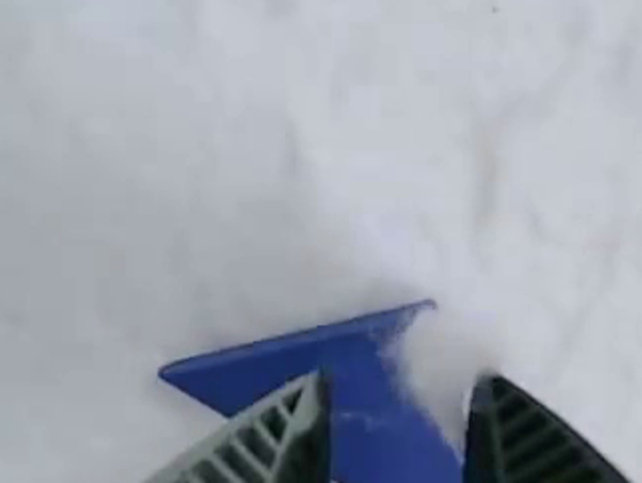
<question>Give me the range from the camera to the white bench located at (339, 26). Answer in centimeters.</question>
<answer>15.0 cm</answer>
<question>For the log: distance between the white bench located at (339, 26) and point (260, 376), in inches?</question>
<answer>2.4 in</answer>
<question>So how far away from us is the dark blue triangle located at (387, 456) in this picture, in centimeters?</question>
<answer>15.4 cm</answer>
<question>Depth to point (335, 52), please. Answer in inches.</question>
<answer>5.9 in</answer>
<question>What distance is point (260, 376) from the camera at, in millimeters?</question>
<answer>153 mm</answer>
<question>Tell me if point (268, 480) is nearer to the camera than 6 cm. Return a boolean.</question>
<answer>false</answer>
